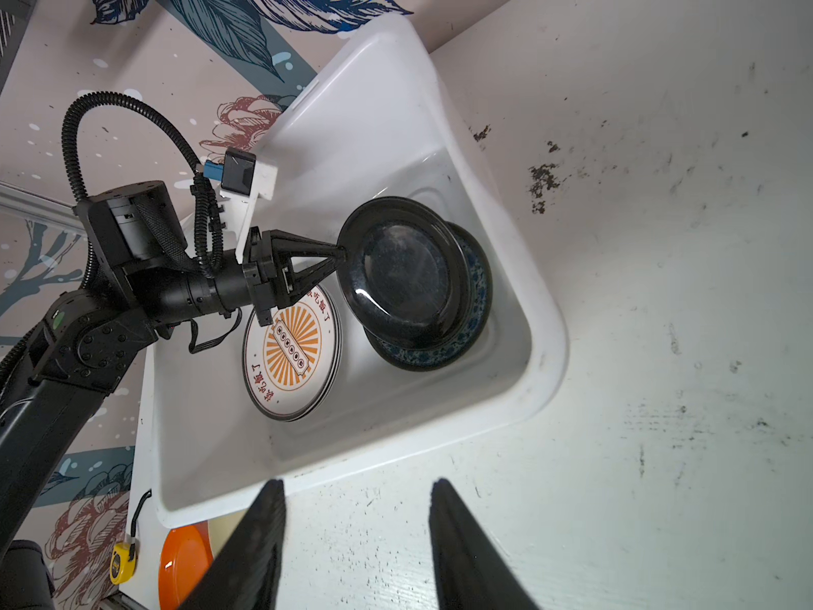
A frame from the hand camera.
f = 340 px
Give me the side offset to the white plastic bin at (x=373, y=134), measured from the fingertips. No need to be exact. Right: 2 cm.
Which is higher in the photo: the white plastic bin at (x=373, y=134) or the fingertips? The white plastic bin at (x=373, y=134).
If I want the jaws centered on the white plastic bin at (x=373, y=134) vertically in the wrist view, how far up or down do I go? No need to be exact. Up: 7 cm.
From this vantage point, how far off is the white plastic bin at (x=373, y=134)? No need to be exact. 36 cm.
